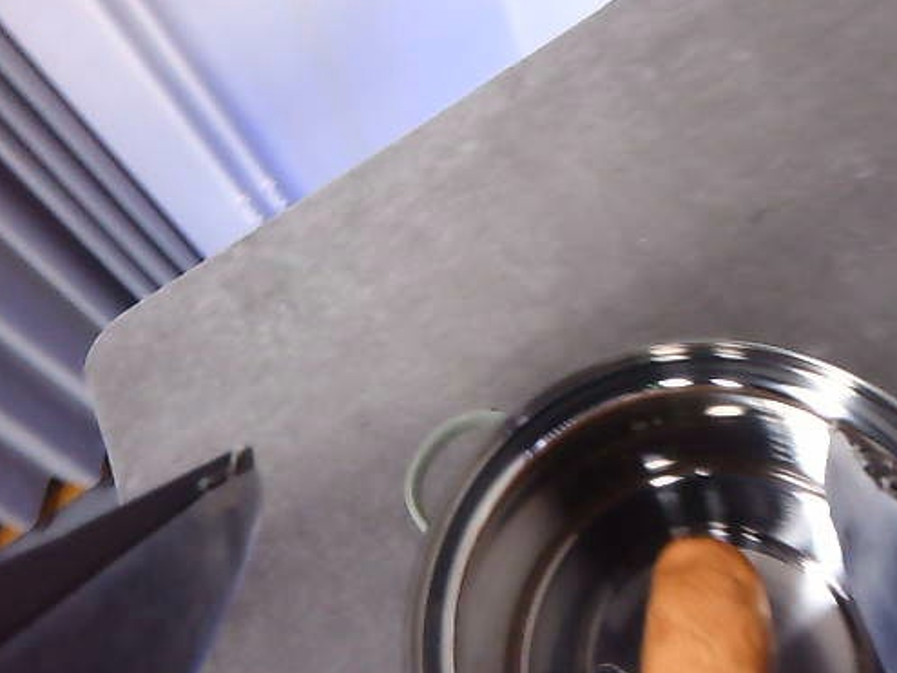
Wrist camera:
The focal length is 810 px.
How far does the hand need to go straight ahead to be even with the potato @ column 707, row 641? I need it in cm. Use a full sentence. The potato @ column 707, row 641 lies ahead of the gripper tips, along the gripper axis, by 15 cm.
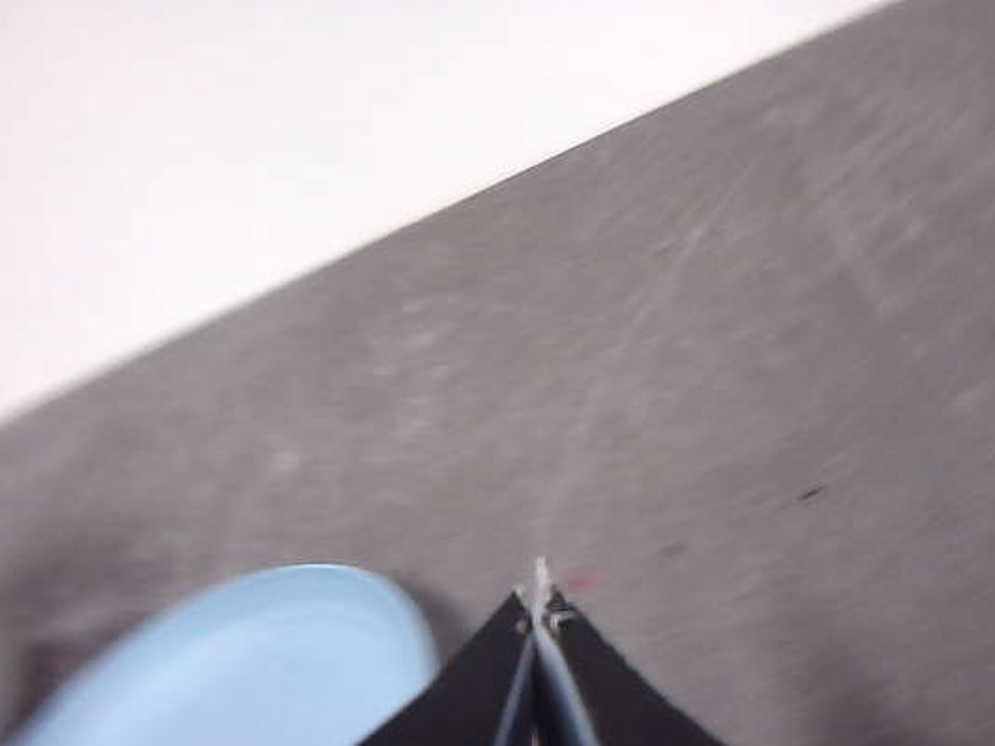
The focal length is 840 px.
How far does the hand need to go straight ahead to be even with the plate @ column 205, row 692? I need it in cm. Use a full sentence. The plate @ column 205, row 692 lies ahead of the gripper tips, along the gripper axis, by 17 cm.
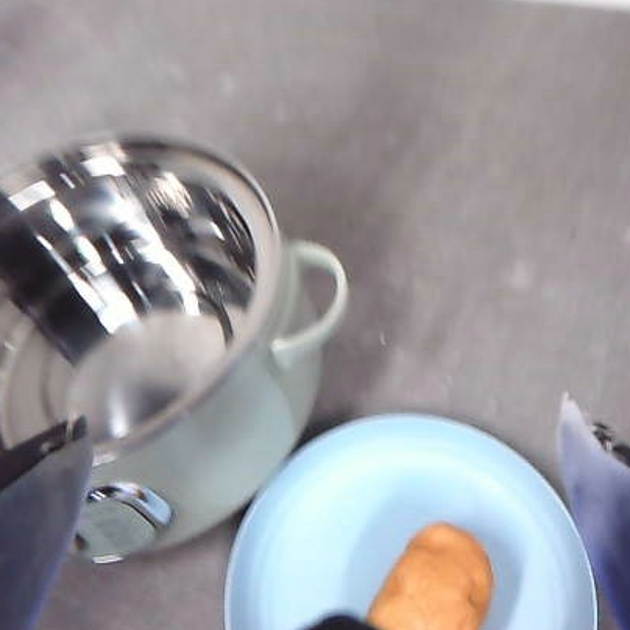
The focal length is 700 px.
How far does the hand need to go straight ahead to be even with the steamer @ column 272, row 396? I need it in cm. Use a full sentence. The steamer @ column 272, row 396 lies ahead of the gripper tips, along the gripper axis, by 23 cm.
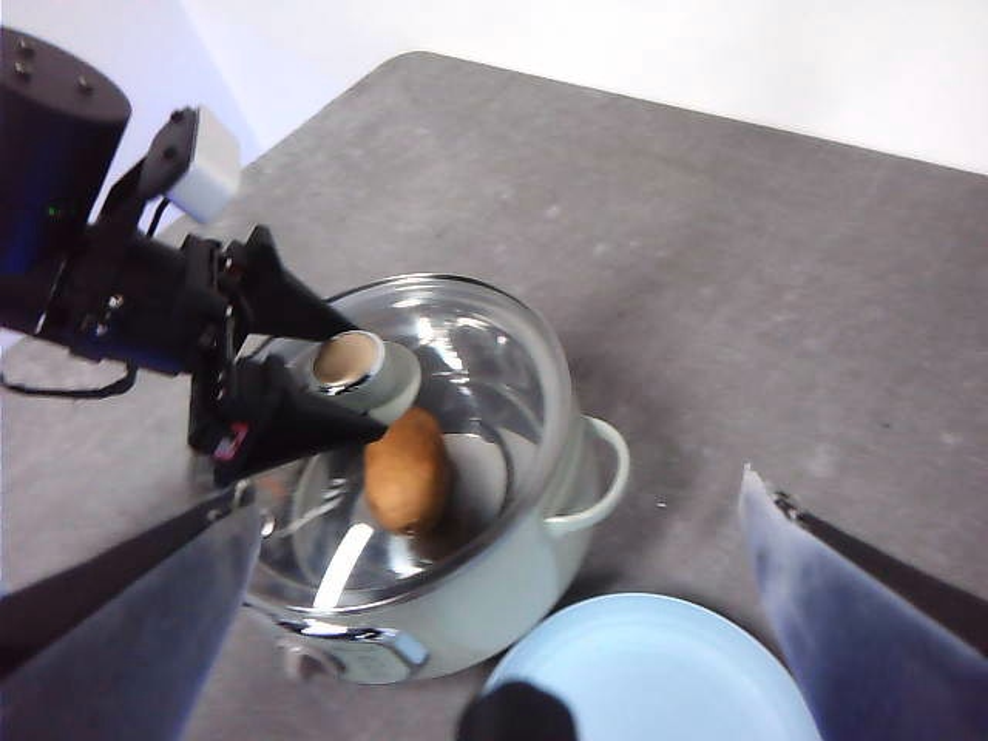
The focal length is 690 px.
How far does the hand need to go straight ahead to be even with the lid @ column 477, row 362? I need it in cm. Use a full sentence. The lid @ column 477, row 362 lies ahead of the gripper tips, along the gripper axis, by 36 cm.
